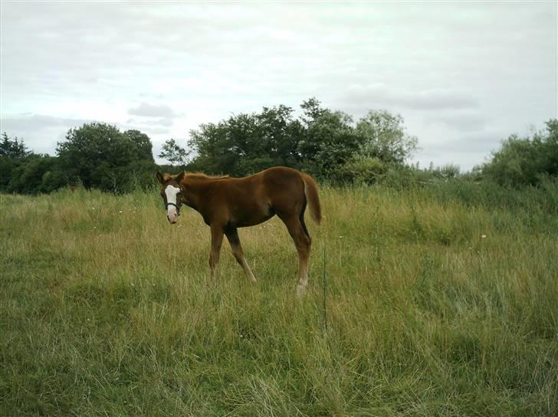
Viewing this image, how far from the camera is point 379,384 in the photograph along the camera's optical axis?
10.8 feet

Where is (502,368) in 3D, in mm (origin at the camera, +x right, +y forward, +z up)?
(1756, 3410, -1256)

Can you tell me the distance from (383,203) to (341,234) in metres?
1.79

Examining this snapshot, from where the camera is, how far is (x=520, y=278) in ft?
16.5

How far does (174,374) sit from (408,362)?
6.27 ft

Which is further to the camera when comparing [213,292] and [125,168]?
[125,168]

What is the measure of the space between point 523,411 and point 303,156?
1509 inches

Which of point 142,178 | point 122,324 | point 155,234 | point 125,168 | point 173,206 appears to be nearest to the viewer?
point 122,324

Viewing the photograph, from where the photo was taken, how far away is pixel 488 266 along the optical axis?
18.9ft

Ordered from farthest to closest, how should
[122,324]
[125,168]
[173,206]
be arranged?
1. [125,168]
2. [173,206]
3. [122,324]

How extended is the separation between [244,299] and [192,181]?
7.75 feet

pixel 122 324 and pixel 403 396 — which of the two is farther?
pixel 122 324

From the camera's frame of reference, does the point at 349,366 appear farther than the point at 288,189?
No

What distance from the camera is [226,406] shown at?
10.3 feet

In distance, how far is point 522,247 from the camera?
6.52 meters

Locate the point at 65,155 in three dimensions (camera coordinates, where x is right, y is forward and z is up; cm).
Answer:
(-2245, 4562, 552)

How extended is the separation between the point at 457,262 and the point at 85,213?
9.13 metres

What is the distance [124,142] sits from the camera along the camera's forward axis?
48.8 metres

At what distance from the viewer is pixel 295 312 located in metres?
4.41

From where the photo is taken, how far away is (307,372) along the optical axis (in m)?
3.33

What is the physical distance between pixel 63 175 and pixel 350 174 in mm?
34267

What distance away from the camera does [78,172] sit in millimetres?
45594

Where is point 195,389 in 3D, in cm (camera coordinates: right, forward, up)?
(-64, 329, -137)
